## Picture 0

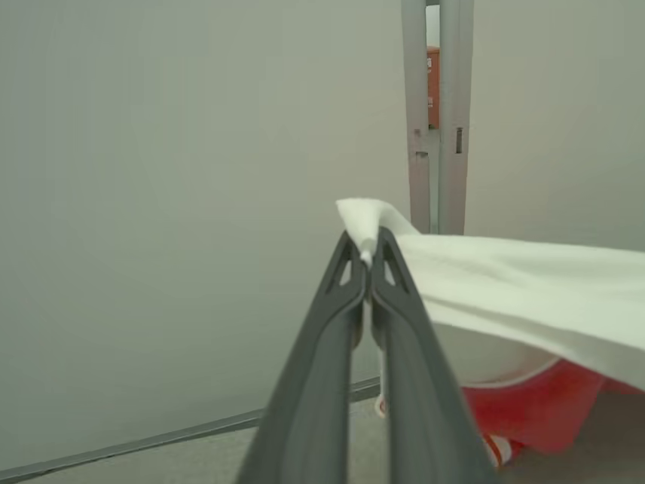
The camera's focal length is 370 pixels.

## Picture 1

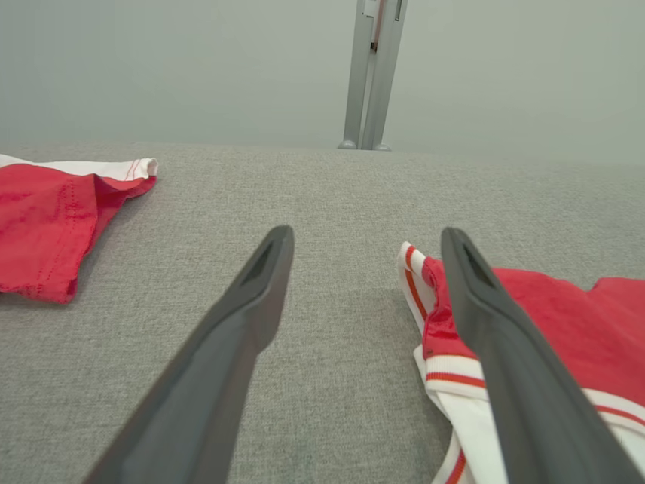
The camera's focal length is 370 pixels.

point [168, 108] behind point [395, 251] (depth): 39.9 centimeters
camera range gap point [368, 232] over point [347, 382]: 8.9 centimeters
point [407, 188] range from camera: 33.5 centimeters
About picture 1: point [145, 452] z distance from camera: 5.8 centimeters
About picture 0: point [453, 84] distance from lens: 43.4 centimeters
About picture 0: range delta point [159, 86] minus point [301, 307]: -15.4 centimeters
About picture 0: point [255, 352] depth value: 59.7 centimeters
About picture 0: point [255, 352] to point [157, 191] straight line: 28.6 centimeters
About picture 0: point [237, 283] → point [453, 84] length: 39.2 centimeters
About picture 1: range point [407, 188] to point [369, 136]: 42.2 centimeters
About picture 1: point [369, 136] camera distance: 72.4 centimeters
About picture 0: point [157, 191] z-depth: 46.7 centimeters
